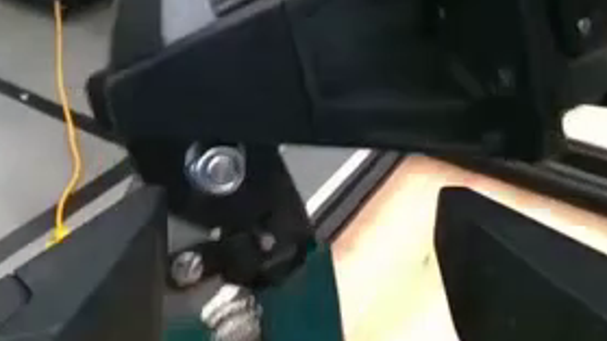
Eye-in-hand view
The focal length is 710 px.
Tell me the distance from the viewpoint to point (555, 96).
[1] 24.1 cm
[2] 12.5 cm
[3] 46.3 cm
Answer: [2] 12.5 cm
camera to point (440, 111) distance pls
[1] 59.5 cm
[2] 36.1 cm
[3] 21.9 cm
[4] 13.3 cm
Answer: [4] 13.3 cm
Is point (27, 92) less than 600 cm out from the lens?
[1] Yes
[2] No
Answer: [1] Yes
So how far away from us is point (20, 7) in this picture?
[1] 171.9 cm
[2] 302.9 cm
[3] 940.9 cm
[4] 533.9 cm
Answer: [2] 302.9 cm
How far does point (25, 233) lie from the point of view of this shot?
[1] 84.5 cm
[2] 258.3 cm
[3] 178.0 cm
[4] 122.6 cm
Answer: [3] 178.0 cm
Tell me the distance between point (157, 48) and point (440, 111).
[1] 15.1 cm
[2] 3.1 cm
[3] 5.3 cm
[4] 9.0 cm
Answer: [3] 5.3 cm
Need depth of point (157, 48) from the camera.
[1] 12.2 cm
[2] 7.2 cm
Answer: [1] 12.2 cm
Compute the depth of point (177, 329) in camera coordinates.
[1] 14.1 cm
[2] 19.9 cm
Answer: [1] 14.1 cm
